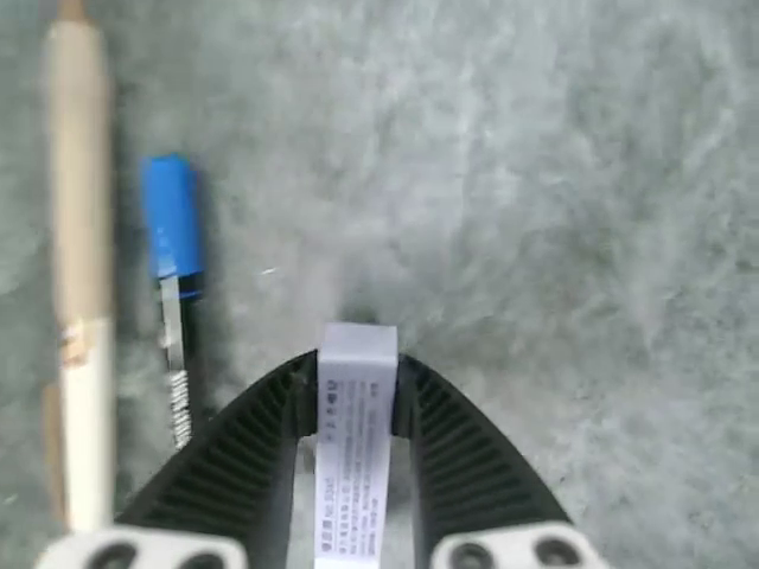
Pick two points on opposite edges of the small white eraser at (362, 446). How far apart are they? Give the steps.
True size ≈ 1.6 cm
Edge pixels: (316, 445), (389, 448)
Apparent size = √((389 - 316)² + (448 - 445)²) = 73 px
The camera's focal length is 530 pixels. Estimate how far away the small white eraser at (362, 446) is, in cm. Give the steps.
Distance = focal length · true size / apparent size = 530 · 1.6 / 73 = 11.6 cm
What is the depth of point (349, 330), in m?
0.124
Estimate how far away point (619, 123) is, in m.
0.115
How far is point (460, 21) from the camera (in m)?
0.109
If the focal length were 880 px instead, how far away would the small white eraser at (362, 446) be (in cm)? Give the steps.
Distance = focal length · true size / apparent size = 880 · 1.6 / 73 = 19.3 cm
